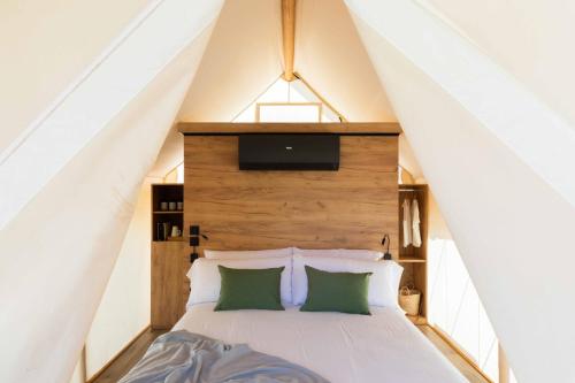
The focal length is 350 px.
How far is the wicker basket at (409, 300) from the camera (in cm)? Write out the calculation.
Endpoints: (409, 285), (409, 315)
Real span ≈ 37.0 cm
Apparent span = 315 − 285 = 30 px
Depth = focal length × real span / apparent span = 350 × 37.0 / 30 = 431.7 cm
